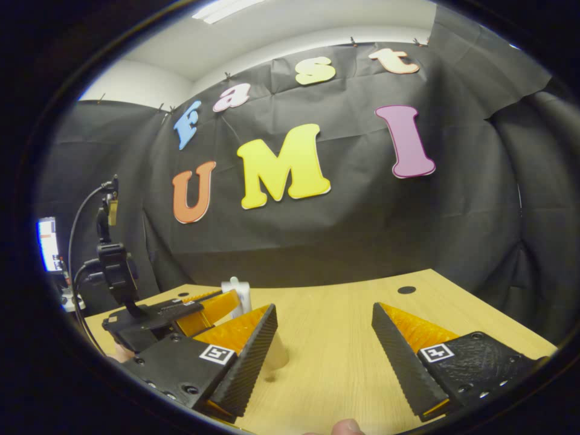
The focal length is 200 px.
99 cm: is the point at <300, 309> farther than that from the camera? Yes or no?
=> no
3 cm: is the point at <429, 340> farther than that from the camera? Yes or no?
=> yes
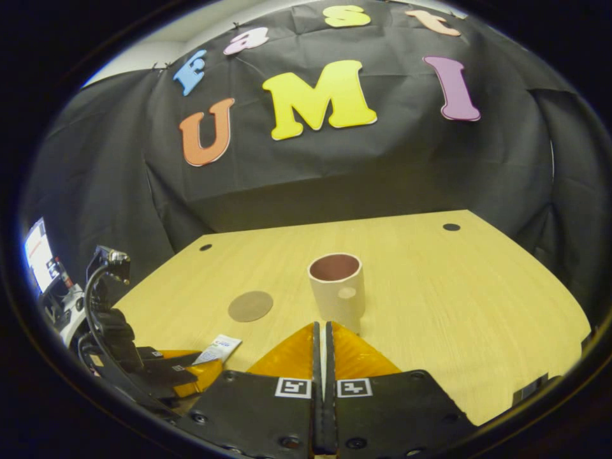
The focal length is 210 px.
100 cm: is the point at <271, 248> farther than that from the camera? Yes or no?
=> no
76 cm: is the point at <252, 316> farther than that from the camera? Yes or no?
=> no
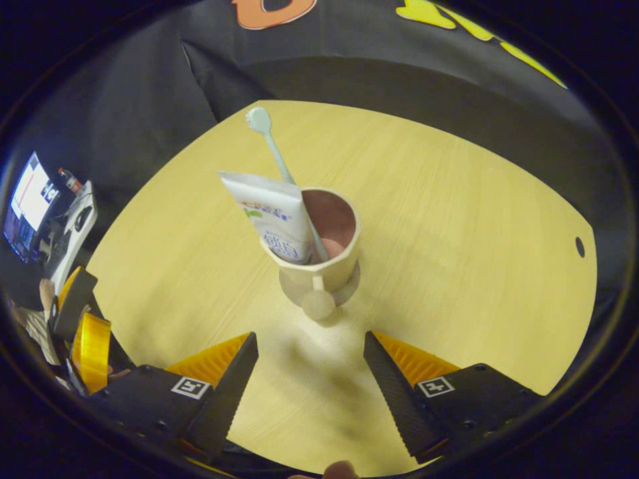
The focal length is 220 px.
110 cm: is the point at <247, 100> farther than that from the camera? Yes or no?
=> no
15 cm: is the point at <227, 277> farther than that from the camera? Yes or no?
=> yes
